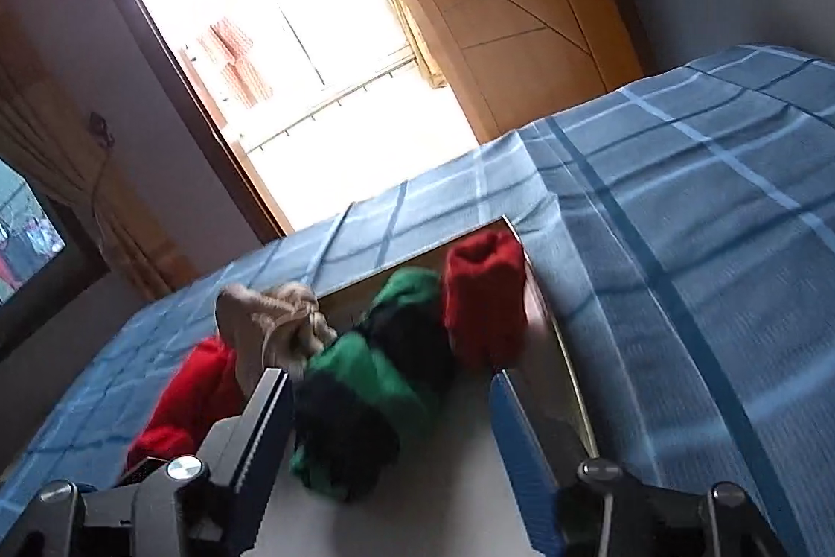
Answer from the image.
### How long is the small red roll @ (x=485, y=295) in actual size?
About 7.6 centimetres.

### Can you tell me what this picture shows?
A two-fingered gripper reaches toward bundled red, beige and green-and-black cloth items in a shallow box on a blue plaid bed, with a bright doorway behind.

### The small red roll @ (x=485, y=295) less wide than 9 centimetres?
Yes.

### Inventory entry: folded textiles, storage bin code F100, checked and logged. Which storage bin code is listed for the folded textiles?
The storage bin code listed is F100.

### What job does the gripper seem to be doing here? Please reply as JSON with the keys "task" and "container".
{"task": "handling rolled-up fabric items", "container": "shallow box or tray"}

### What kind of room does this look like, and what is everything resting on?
A bedroom, on a bed with a blue plaid cover

